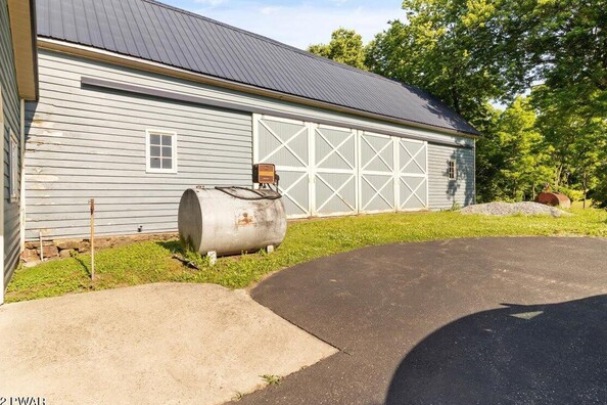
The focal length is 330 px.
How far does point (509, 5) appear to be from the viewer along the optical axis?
1829cm

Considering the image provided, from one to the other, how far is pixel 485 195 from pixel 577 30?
10.4 m

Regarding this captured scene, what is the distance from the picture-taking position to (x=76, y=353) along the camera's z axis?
9.91ft

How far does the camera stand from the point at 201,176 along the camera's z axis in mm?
9002

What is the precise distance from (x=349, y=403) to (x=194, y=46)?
33.8 feet

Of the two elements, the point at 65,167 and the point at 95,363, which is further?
the point at 65,167

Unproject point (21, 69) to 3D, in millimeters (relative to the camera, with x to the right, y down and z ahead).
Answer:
(-4815, -2282, 5505)

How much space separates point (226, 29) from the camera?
1227 cm

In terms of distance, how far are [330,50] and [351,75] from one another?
18242 mm

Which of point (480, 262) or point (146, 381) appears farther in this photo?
point (480, 262)

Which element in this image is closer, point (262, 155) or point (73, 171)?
point (73, 171)

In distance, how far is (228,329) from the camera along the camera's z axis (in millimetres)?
3633

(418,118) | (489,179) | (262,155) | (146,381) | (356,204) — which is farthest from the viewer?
(489,179)

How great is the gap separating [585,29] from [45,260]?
22.7 m

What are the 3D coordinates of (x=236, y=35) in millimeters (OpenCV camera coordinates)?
(-2534, -6309, 12336)

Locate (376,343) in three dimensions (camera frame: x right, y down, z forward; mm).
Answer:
(732, 1411, 3315)

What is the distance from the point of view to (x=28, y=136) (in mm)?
6645

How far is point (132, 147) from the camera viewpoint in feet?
25.9

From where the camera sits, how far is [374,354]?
3.11 m

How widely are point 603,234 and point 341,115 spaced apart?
854 cm

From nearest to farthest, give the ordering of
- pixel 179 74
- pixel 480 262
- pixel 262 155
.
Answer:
pixel 480 262 < pixel 179 74 < pixel 262 155

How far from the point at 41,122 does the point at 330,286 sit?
689cm

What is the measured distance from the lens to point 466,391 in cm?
252
